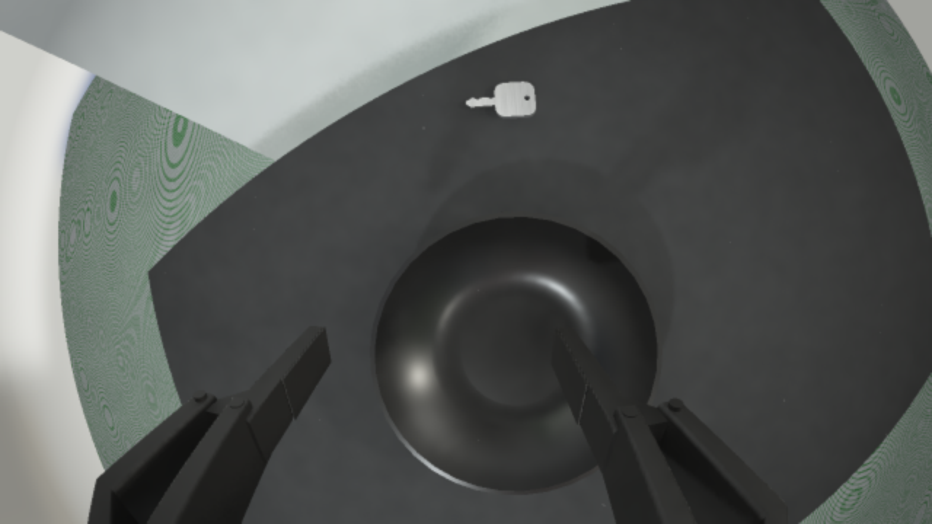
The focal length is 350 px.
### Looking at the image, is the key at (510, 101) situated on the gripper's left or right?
Right

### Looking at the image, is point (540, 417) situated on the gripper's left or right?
Right

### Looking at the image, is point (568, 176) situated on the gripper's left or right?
Right

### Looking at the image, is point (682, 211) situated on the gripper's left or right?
Right

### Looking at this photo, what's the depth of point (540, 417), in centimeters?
20.0 centimetres

